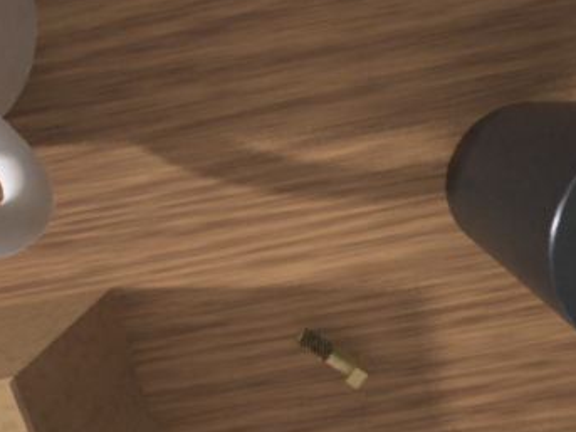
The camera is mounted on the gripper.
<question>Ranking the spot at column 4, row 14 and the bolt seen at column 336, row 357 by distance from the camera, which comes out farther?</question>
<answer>The bolt seen at column 336, row 357 sits farther back.</answer>
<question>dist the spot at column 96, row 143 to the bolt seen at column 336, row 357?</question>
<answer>Around 9.2 centimetres.</answer>
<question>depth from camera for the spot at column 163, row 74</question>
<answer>About 13.9 centimetres from the camera.</answer>
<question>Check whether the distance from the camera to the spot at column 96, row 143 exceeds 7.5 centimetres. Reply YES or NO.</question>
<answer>YES</answer>
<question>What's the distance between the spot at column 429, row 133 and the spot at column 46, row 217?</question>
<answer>Approximately 9.8 centimetres.</answer>
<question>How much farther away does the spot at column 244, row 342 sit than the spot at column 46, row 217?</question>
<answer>By about 4.6 centimetres.</answer>
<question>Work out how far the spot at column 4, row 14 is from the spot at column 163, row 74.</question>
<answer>They're about 3.8 centimetres apart.</answer>
